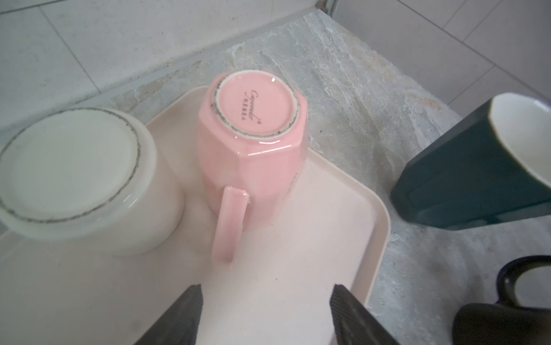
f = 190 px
Prompt: Could you work out the 3D offset from the gripper's fingertips to the white cup? Three numbers please, in mm, along the camera axes: x right, y down, z forward.
Response: (-93, -47, 6)

Prompt: Describe the pink mug's position with the gripper's fingertips as the reference point: three values x, y, z in mm, camera axes x right, y down, z forward.
Response: (-9, -78, 4)

Prompt: Where does the handle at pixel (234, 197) lie, in mm, relative to the point between the gripper's closed fingertips? Use camera axes x right, y down, z forward.
Response: (-20, -42, 17)

